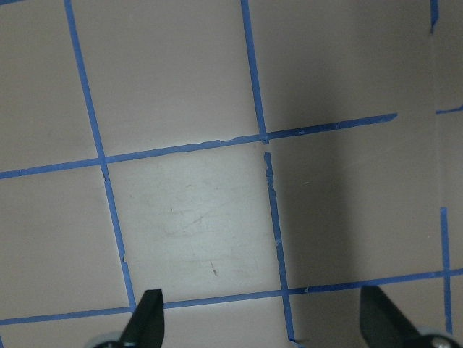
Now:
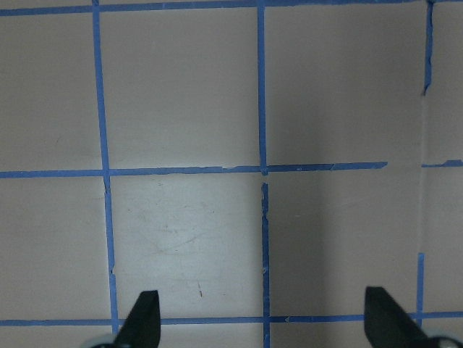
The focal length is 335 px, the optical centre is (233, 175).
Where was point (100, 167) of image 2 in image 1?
[96, 156]
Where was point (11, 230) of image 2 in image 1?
[19, 230]
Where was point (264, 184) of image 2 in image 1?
[266, 153]
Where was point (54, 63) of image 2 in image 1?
[33, 54]
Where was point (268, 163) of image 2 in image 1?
[267, 131]
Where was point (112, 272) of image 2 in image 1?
[124, 260]
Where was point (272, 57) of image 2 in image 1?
[258, 14]
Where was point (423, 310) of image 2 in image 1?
[450, 267]
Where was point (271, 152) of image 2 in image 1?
[270, 119]
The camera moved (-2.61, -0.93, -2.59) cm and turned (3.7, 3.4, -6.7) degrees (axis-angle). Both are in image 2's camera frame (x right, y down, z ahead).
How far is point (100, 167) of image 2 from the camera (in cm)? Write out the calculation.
Same point in image 1: (96, 156)
Lens distortion: small
Corrected for the turn = (96, 156) rotated by (-3.7, -3.4, 6.7) degrees = (75, 160)
Parallax in x = 75 - 100 = -25 px
Pixels from centre = 75 - 233 = -158 px
Depth = (focal length * move right - pixels from centre * move ahead) / parallax = (335 * (-2.61) - (-158) * (-2.59)) / (-25) = (-874.35 - 409.22) / (-25) = -1283.57 / (-25) = 51.3 cm
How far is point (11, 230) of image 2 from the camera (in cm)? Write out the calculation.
Same point in image 1: (19, 230)
Lens distortion: small
Corrected for the turn = (19, 230) rotated by (-3.7, -3.4, 6.7) degrees = (-19, 227)
Parallax in x = -19 - 11 = -30 px
Pixels from centre = -19 - 233 = -252 px
Depth = (focal length * move right - pixels from centre * move ahead) / parallax = (335 * (-2.61) - (-252) * (-2.59)) / (-30) = (-874.35 - 652.68) / (-30) = -1527.03 / (-30) = 50.9 cm
